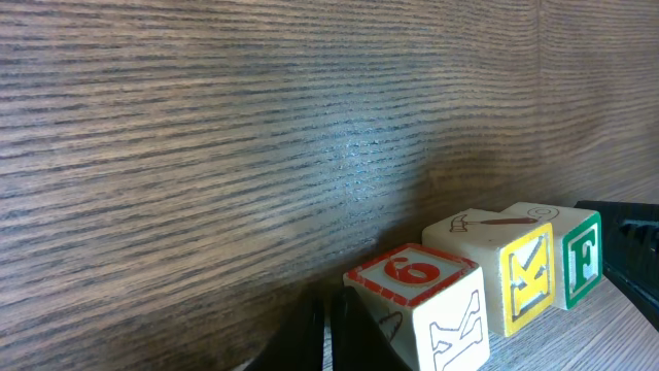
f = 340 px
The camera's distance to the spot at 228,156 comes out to 8.5 centimetres.
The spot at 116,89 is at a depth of 7.1 centimetres.
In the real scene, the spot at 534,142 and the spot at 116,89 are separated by 16.5 centimetres, point to point.
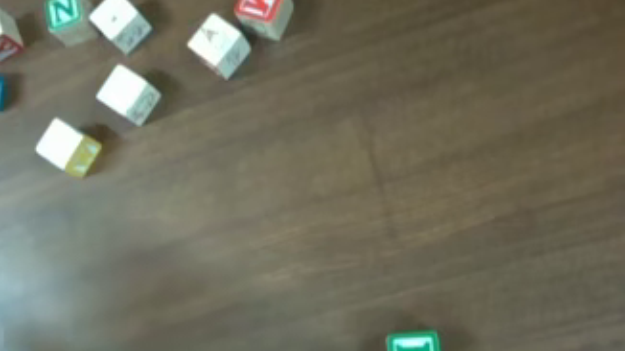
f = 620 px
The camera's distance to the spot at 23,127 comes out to 48.8 centimetres.
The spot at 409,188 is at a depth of 42.6 centimetres.
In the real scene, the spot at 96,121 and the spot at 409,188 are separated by 24.5 centimetres, point to point.
